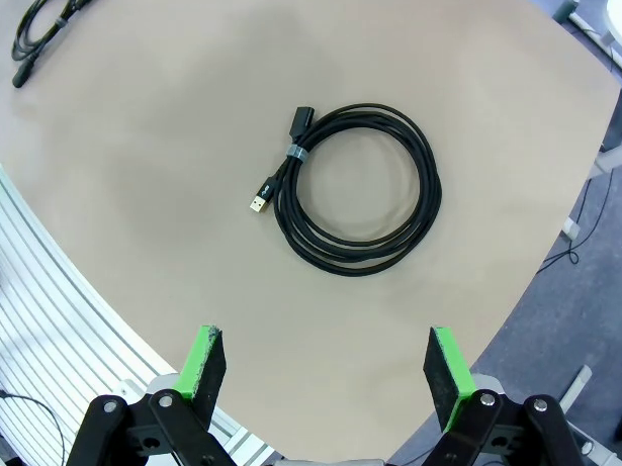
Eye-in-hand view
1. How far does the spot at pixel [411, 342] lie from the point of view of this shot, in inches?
12.7
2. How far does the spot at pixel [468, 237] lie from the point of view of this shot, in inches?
12.8
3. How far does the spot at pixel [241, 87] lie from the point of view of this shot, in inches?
14.0
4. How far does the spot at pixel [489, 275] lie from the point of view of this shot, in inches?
12.6
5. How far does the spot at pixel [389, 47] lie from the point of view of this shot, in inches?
13.6
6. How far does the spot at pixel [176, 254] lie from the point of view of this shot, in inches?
13.6
